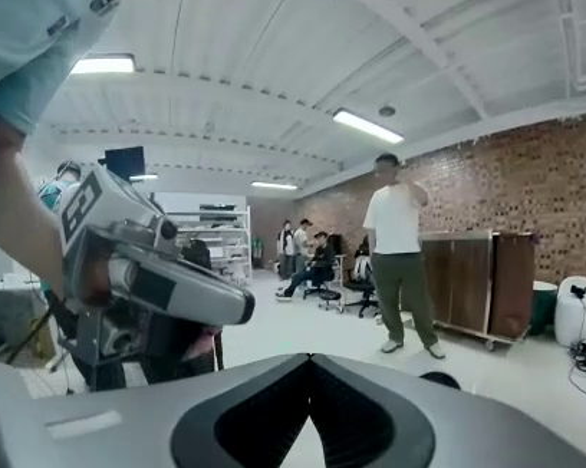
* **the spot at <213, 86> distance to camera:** 2.39 metres
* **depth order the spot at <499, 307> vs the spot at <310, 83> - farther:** The spot at <310, 83>
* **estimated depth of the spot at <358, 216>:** 4.65 metres
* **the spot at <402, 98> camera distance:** 2.55 metres
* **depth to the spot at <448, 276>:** 1.78 metres
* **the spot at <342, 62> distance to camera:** 2.05 metres
